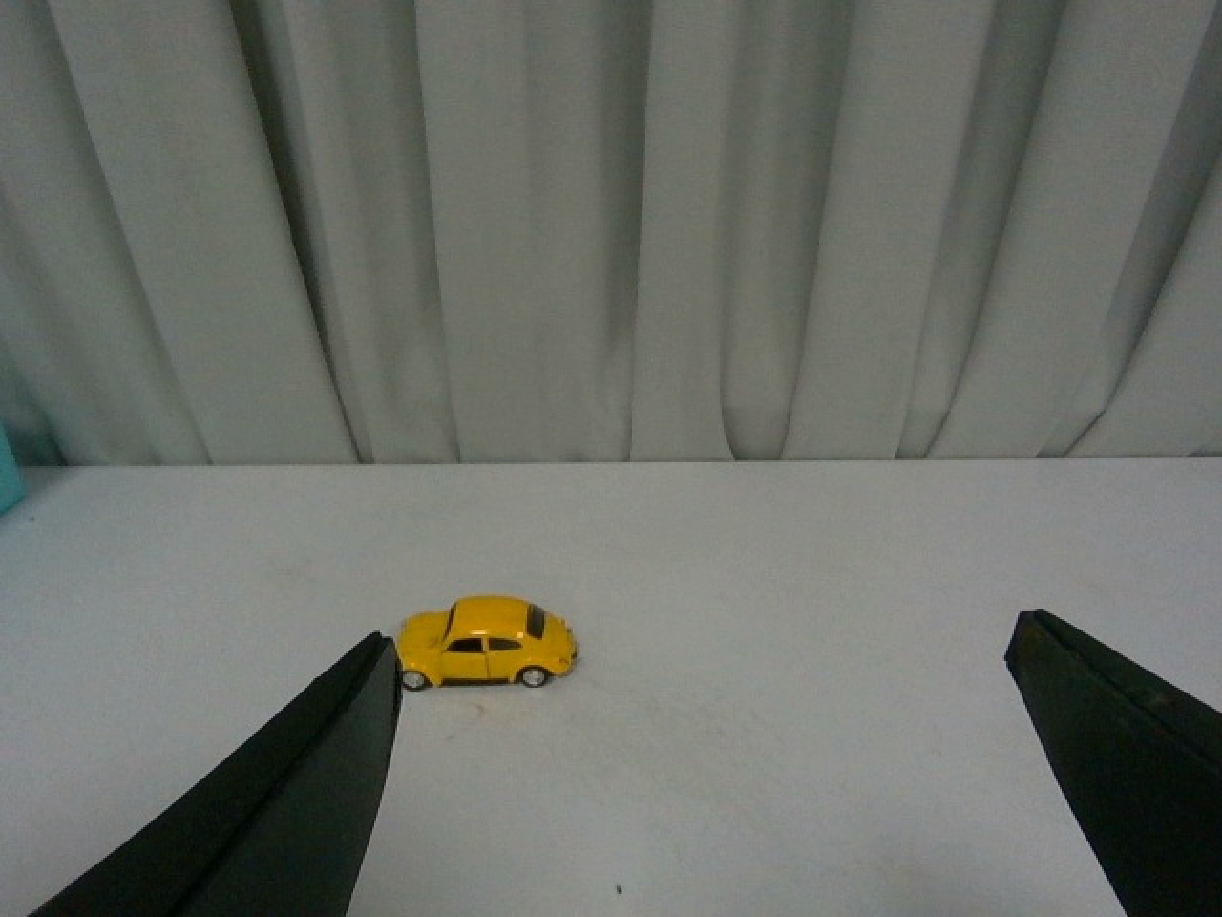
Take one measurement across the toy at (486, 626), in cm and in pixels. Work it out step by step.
Real size ≈ 4.6 cm
Endpoints: (486, 596), (488, 680)
Size in pixels = sqrt((488 - 486)^2 + (680 - 596)^2) = 84 px
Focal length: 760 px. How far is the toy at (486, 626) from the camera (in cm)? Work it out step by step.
Distance = focal length * real size / size in pixels = 760 * 4.6 / 84 = 41.6 cm
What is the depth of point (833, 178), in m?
0.512
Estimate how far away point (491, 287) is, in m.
0.548
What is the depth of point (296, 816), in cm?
7.9
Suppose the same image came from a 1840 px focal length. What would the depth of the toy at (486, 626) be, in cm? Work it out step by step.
Distance = focal length * real size / size in pixels = 1840 * 4.6 / 84 = 100.8 cm
